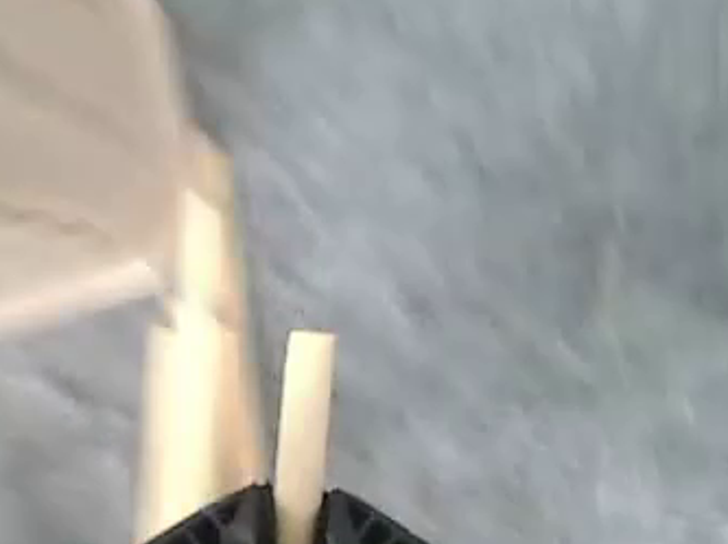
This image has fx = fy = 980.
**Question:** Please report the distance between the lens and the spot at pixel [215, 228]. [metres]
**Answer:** About 0.214 metres.

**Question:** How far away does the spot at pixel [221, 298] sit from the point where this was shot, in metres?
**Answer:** About 0.213 metres.

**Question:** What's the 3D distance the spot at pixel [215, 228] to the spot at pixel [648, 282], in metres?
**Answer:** About 0.091 metres.

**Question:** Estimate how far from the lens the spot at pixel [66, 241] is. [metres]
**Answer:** About 0.194 metres.

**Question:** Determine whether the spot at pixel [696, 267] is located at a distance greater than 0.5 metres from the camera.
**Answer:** No.

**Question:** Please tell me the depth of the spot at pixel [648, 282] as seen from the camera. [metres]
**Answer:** About 0.197 metres.

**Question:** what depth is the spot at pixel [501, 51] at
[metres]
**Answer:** About 0.208 metres.

